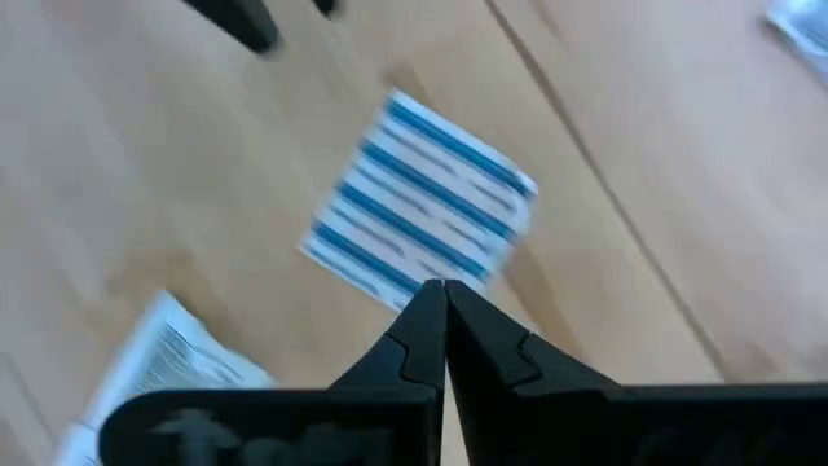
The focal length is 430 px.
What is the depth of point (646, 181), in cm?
13.9
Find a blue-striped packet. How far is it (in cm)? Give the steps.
Pixel: (421, 201)
Edges: (374, 296), (473, 136)
Span in pixels = √((473 - 374)² + (296 - 136)²) = 188 px
Actual span ≈ 6.3 cm
Depth = focal length · actual span / span in pixels = 430 · 6.3 / 188 = 14.4 cm
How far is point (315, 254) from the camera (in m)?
0.144
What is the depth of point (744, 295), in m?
0.138
